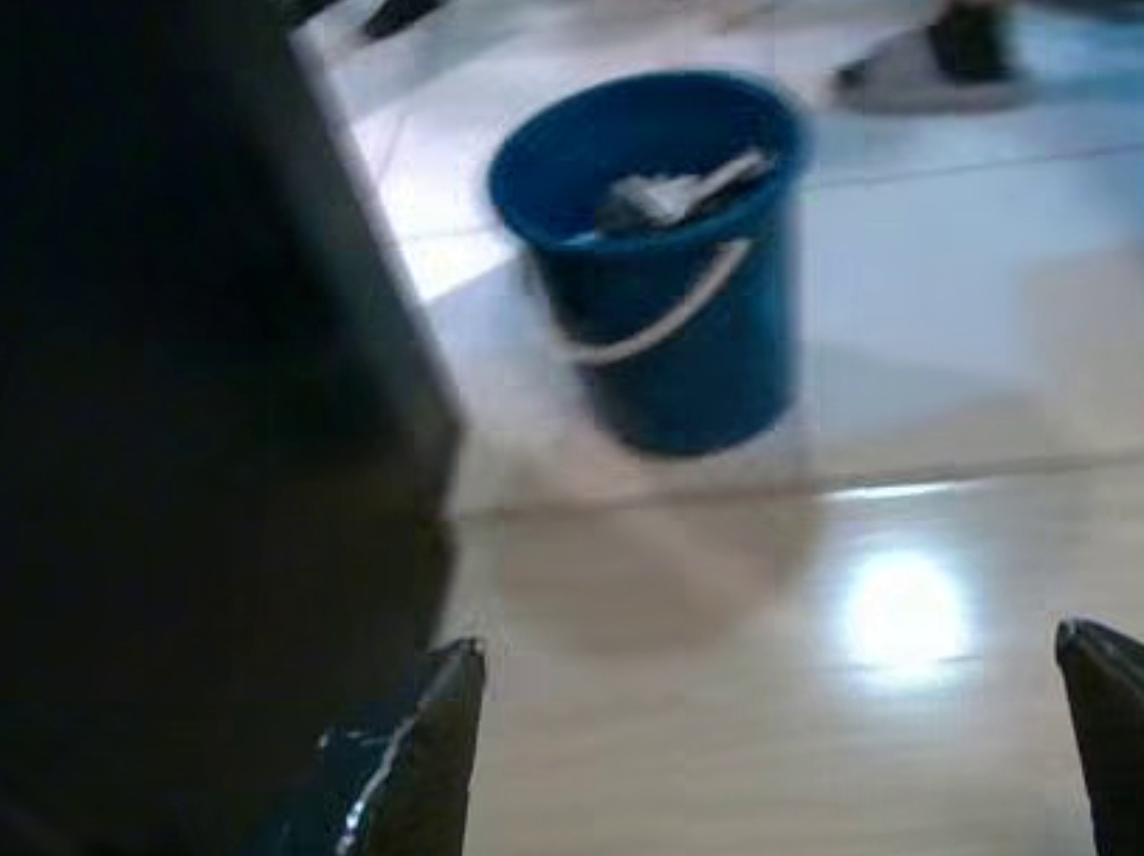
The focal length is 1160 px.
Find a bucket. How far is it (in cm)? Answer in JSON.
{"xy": [652, 254], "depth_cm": 91.9}
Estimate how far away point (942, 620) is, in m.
0.96
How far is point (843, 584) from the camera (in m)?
1.00
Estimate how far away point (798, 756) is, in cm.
90.1
